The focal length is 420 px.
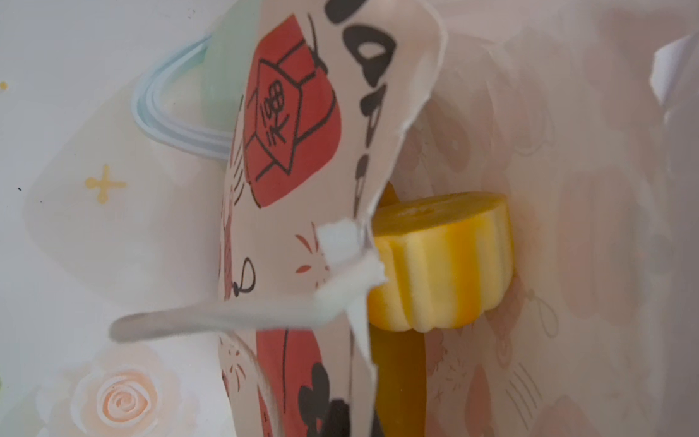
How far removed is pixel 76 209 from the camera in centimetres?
27.6

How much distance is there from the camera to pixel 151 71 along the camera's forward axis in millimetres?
284

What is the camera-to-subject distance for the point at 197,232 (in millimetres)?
295

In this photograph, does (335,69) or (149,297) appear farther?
(149,297)

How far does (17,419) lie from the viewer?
0.273 m

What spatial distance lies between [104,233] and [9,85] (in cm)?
10.4

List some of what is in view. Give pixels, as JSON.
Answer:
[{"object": "paper bag", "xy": [615, 81]}, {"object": "fluted bun", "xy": [438, 270]}]

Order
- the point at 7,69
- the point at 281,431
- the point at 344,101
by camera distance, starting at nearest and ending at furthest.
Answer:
the point at 344,101 < the point at 281,431 < the point at 7,69

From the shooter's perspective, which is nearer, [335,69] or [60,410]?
[335,69]

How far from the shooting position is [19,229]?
26.9 cm

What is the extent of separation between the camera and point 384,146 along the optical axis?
0.081 meters

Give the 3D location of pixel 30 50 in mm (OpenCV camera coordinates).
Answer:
(-203, -101, 266)

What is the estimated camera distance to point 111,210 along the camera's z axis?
281mm

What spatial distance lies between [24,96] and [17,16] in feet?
0.159

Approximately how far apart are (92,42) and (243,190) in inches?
8.04

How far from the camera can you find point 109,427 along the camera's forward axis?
286 mm

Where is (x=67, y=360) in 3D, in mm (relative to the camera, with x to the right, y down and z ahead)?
(-178, 83, 278)

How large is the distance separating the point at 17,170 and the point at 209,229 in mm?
120
